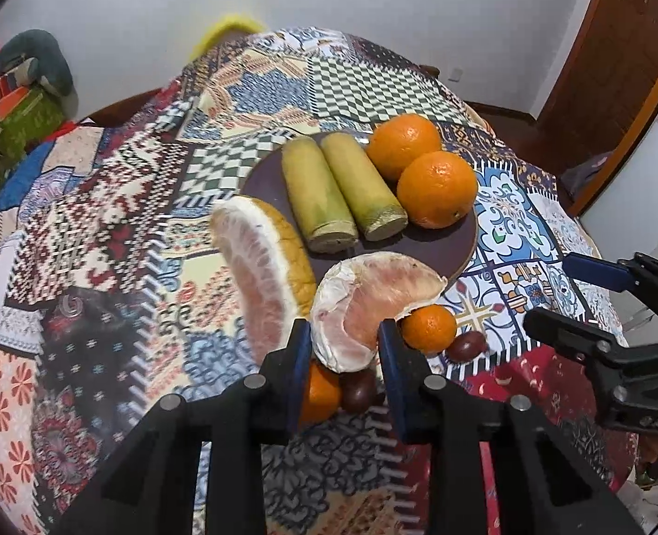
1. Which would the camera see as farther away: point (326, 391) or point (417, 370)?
Point (326, 391)
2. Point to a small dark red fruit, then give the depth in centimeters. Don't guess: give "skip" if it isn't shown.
(467, 345), 15.7 centimetres
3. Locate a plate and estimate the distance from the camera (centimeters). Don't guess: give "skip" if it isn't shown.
(467, 244), 19.7 centimetres
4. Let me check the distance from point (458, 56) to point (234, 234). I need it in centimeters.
175.9 centimetres
